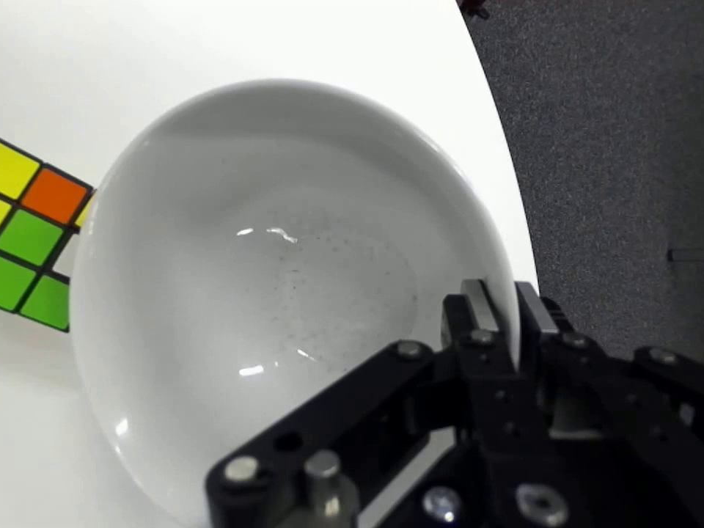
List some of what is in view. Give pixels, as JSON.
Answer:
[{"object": "white bowl", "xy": [273, 286]}]

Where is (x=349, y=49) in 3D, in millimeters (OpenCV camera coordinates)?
(-1, -135, 317)

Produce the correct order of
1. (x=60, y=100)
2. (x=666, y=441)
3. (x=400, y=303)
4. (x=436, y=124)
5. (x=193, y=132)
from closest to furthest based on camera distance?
(x=666, y=441), (x=193, y=132), (x=400, y=303), (x=60, y=100), (x=436, y=124)

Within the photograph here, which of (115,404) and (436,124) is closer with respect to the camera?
(115,404)

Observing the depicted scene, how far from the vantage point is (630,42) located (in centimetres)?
180.9

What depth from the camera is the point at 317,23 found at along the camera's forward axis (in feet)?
1.004

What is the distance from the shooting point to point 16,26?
23.2 centimetres

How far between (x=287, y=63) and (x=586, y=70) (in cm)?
168.9

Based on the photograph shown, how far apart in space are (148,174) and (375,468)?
12.4cm

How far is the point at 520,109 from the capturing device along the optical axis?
149.0cm

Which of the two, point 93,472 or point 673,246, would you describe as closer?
point 93,472

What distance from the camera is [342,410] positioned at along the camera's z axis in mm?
101

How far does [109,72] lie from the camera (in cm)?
25.0

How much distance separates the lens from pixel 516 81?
1480 mm

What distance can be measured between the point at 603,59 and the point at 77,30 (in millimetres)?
1896

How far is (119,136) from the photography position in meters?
0.253

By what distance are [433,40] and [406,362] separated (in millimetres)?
300

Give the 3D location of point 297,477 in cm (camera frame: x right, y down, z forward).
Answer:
(-0.9, 3.6, 8.6)
